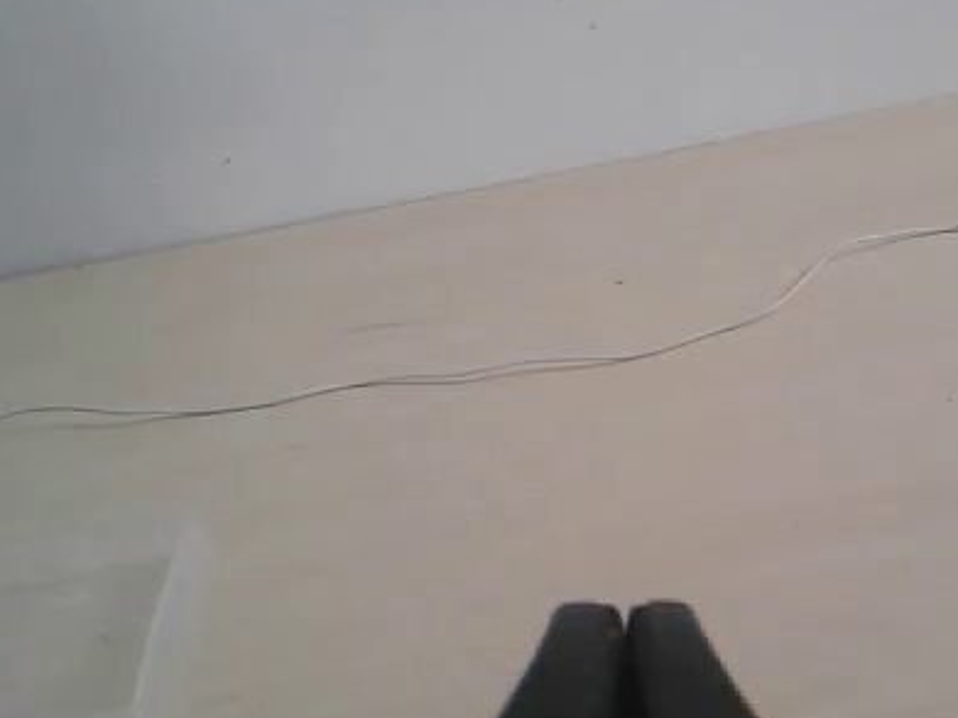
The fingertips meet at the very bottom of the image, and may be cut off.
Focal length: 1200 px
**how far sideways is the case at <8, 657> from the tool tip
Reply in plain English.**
The side offset from the fingertips to the case at <8, 657> works out to 203 mm to the left.

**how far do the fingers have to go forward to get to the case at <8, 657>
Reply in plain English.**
Looking down the gripper's axis, the fingertips are behind the case at <8, 657> by 249 mm.

